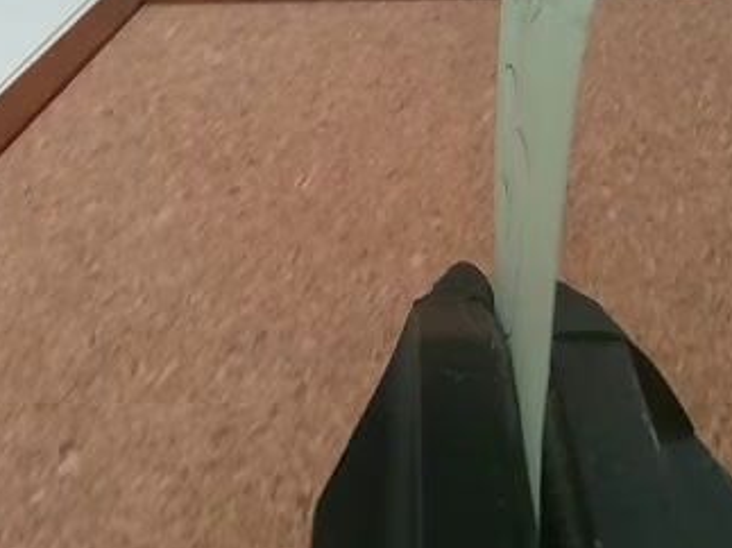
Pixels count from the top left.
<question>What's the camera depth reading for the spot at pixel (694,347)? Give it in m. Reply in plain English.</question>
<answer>0.144 m, roughly.</answer>
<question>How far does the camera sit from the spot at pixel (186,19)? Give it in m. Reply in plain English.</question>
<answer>0.273 m from the camera.</answer>
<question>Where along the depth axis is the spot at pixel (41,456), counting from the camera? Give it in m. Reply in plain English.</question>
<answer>0.161 m, roughly.</answer>
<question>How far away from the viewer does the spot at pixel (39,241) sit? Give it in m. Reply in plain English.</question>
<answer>Depth: 0.208 m.</answer>
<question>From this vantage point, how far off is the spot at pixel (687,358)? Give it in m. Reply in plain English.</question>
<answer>The camera is 0.143 m from the spot at pixel (687,358).</answer>
